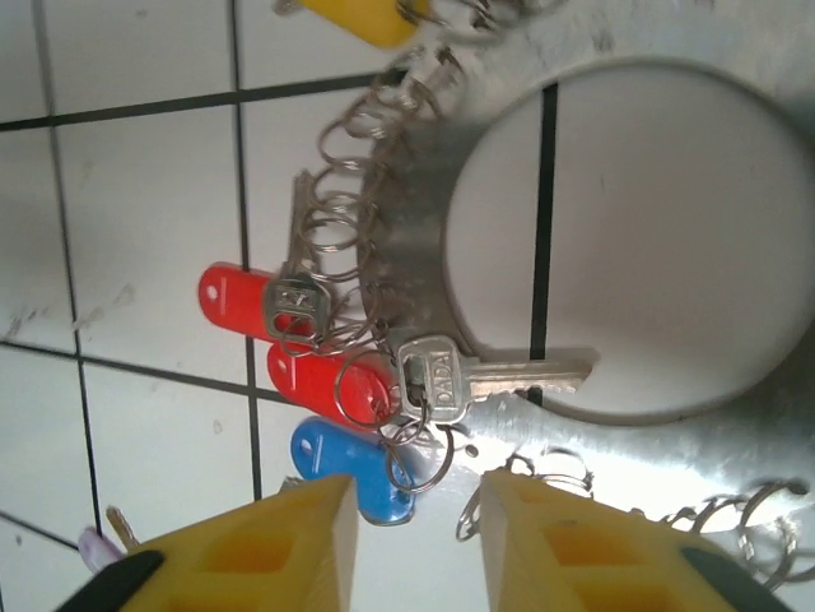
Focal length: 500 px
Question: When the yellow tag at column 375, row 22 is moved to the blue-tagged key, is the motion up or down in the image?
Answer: down

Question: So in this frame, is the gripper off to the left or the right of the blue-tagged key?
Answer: right

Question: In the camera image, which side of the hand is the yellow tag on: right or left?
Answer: left

